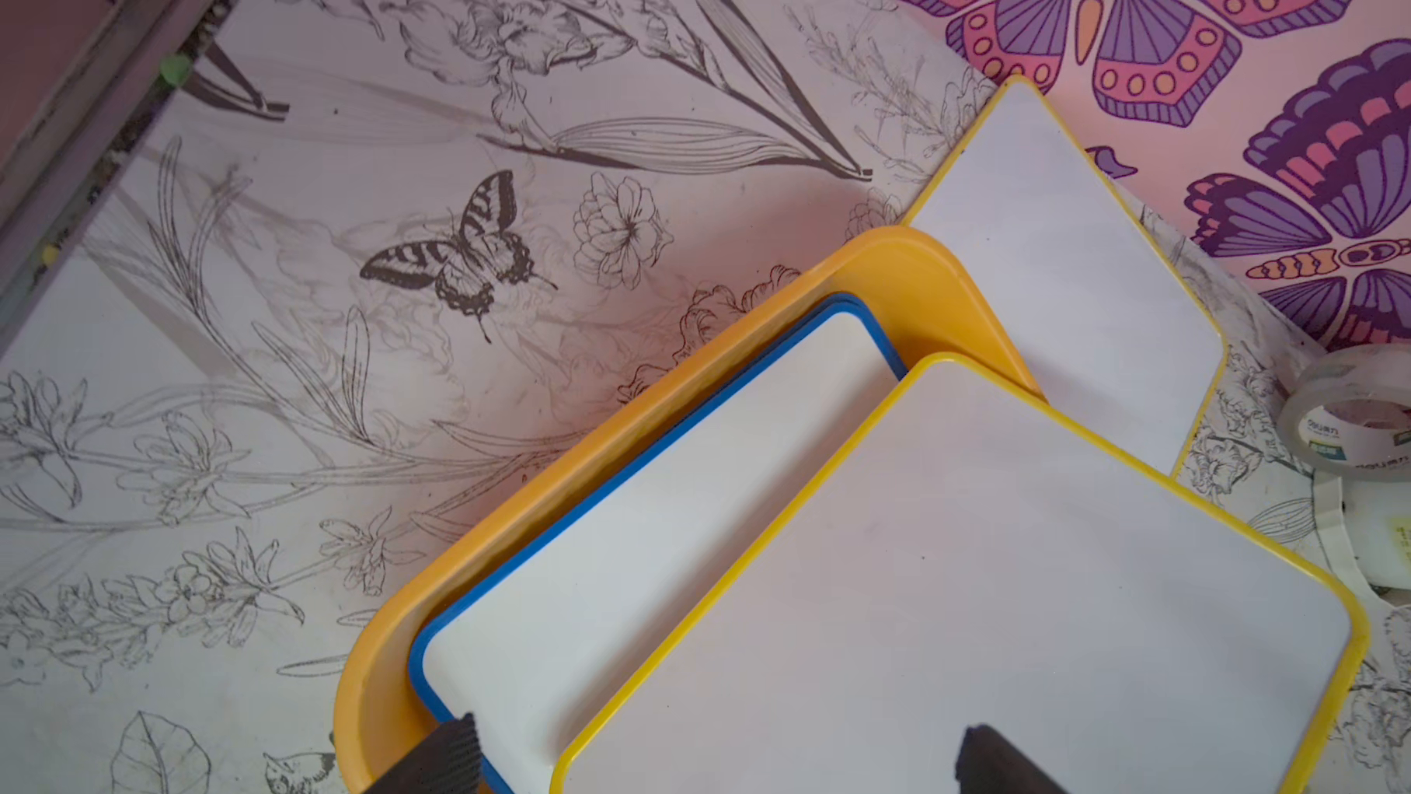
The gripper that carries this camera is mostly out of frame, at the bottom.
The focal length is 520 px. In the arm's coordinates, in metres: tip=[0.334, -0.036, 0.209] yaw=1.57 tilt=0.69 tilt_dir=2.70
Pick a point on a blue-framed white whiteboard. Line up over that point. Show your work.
Blue-framed white whiteboard: pixel (646, 526)
Where the gripper would land: (608, 621)
Error right in the picture ≈ 0.018 m
Error up in the picture ≈ 0.042 m
Picture right, in the arm's axes = (cos(yaw), sin(yaw)) = (cos(1.57), sin(1.57)) = (0.001, 1.000)
Picture up, in the arm's axes = (-sin(yaw), cos(yaw)) = (-1.000, 0.001)
Move = error right × picture right + error up × picture up = 0.018 × (0.001, 1.000) + 0.042 × (-1.000, 0.001) = (-0.042, 0.018) m
New position = tip + move = (0.334, -0.036) + (-0.042, 0.018) = (0.292, -0.018) m
Length of the move = √((-0.042)² + 0.018²) = 0.046 m
Lined up already (within 0.02 m)? 0.046 ≥ 0.02, so no
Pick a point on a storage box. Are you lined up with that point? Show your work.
Storage box: pixel (911, 266)
Where the gripper would land: (608, 621)
Error right in the picture ≈ 0.154 m
Error up in the picture ≈ 0.173 m
Picture right, in the arm's axes = (cos(yaw), sin(yaw)) = (cos(1.57), sin(1.57)) = (0.001, 1.000)
Picture up, in the arm's axes = (-sin(yaw), cos(yaw)) = (-1.000, 0.001)
Move = error right × picture right + error up × picture up = 0.154 × (0.001, 1.000) + 0.173 × (-1.000, 0.001) = (-0.173, 0.154) m
New position = tip + move = (0.334, -0.036) + (-0.173, 0.154) = (0.161, 0.118) m
Length of the move = √((-0.173)² + 0.154²) = 0.232 m
Lined up (within 0.02 m)? 0.232 ≥ 0.02, so no
